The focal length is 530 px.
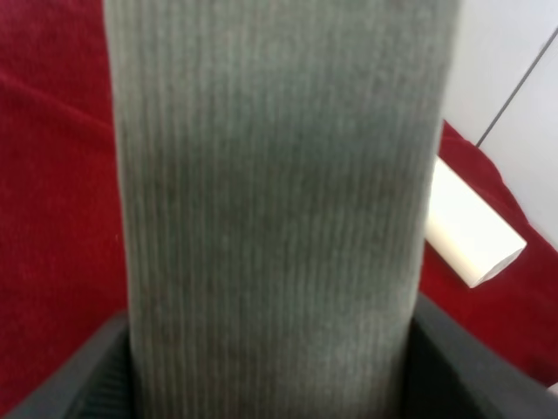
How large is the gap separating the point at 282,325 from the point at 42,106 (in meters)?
0.370

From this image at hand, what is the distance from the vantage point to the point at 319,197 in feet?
0.278

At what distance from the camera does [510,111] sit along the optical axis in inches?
17.18

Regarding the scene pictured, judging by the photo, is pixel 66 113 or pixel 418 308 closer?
pixel 418 308

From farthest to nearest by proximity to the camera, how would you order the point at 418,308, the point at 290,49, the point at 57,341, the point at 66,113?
the point at 66,113 > the point at 57,341 > the point at 418,308 > the point at 290,49

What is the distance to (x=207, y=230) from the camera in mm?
85

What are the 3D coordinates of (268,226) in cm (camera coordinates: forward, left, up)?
(8.6, 0.3, -0.1)

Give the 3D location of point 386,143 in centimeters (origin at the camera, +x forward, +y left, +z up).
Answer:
(8.3, -1.6, 1.2)

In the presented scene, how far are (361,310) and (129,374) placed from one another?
43 millimetres

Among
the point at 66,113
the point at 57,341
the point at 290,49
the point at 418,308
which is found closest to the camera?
the point at 290,49

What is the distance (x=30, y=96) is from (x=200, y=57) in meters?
0.375

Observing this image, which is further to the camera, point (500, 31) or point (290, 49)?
point (500, 31)

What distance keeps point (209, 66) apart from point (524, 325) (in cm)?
35.9

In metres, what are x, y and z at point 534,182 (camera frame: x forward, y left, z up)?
(0.434, -0.200, 0.032)

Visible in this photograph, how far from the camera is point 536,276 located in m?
0.402

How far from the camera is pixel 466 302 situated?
376 millimetres

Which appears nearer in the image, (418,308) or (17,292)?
(418,308)

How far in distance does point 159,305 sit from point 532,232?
400 millimetres

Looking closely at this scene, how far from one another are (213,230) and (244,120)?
18mm

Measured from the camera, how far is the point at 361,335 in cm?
9.4

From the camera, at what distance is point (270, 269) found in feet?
0.289

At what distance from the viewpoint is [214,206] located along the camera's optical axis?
8.4cm

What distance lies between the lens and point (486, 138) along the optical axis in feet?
1.528
